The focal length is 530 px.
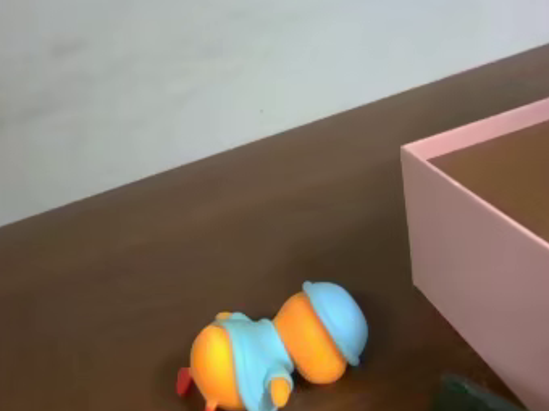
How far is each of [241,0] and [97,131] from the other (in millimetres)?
211

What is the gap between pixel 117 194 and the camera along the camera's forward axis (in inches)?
23.25

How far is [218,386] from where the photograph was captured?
27.4 cm

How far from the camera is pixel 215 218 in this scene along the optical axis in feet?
1.617

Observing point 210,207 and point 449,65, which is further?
point 449,65

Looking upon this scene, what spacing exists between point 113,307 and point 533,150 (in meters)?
0.307

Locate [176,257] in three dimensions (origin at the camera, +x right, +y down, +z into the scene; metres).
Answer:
(-0.085, 0.045, 0.449)

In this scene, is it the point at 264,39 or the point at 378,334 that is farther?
the point at 264,39

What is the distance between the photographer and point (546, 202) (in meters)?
0.355

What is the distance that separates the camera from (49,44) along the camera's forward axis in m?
0.523

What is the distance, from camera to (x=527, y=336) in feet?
0.806

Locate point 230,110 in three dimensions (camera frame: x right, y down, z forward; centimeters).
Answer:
(-5.3, -10.9, 60.7)

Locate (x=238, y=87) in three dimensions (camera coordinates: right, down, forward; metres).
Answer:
(-0.043, -0.133, 0.598)

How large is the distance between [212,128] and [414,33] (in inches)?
9.82

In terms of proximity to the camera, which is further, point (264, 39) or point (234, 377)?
point (264, 39)

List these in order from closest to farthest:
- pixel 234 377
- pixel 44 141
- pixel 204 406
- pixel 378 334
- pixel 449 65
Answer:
pixel 234 377
pixel 204 406
pixel 378 334
pixel 44 141
pixel 449 65

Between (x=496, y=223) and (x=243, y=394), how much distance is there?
0.476 feet

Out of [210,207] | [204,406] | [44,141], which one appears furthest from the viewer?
[44,141]

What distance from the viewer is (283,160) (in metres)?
0.568

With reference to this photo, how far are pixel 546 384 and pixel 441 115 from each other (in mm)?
376

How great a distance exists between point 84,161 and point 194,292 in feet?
0.884

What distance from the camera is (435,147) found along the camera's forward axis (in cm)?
31.9

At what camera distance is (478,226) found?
258 mm
